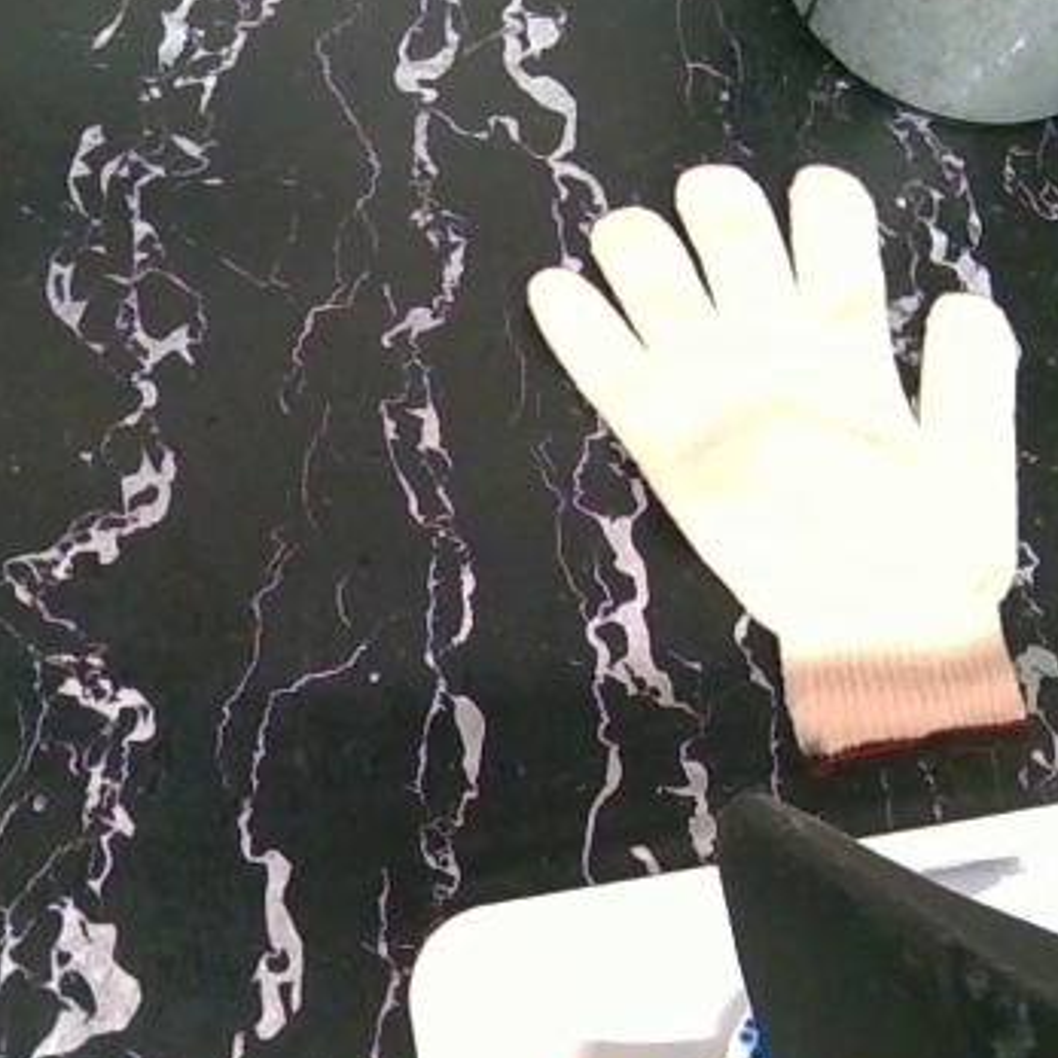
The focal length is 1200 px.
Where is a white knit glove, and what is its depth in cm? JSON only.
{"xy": [852, 516], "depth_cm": 37.1}
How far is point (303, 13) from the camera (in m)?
0.427
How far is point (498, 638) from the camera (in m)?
0.369
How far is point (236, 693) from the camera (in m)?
0.360
